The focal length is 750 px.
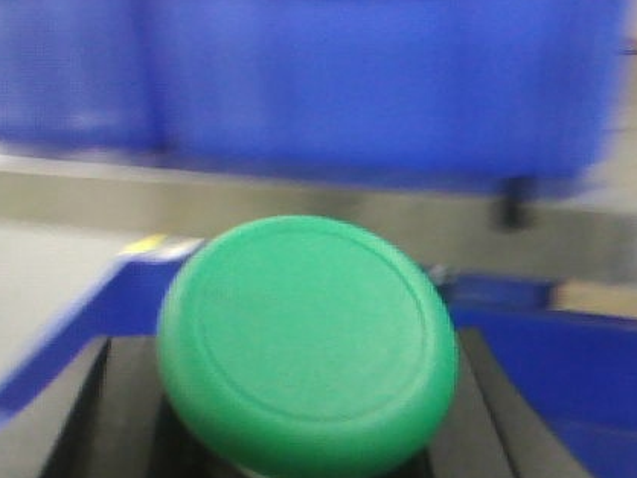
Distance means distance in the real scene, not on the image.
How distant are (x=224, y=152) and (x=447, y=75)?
0.192m

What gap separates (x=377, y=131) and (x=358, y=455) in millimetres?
479

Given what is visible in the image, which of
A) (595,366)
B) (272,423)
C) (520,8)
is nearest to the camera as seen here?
(272,423)

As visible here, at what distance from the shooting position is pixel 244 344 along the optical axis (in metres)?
0.091

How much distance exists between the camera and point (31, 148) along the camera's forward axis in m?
0.658

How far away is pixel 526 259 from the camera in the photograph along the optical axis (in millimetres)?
513

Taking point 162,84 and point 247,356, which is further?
point 162,84

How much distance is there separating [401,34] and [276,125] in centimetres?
12.4

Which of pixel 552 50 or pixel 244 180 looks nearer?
pixel 552 50

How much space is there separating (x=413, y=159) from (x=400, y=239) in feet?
0.211

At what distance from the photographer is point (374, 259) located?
10.3 centimetres

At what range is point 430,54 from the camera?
1.670ft

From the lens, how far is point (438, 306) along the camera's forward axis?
9.9 cm

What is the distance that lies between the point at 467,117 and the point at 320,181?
0.112m

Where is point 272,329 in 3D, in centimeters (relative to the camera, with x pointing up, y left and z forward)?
(-1.1, 0.6, 9.3)

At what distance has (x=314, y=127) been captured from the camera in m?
0.565

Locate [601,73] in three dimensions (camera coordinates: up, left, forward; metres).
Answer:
(0.107, -0.182, 0.491)

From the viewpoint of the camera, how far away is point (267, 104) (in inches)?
22.40

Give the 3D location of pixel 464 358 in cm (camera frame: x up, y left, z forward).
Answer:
(-1.7, -2.0, 10.9)

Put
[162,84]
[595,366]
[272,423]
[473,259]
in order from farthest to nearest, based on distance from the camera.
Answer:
[595,366] → [162,84] → [473,259] → [272,423]

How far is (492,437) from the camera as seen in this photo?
0.307 feet

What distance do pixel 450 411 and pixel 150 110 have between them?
1.806 feet

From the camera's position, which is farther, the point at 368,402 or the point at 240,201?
the point at 240,201
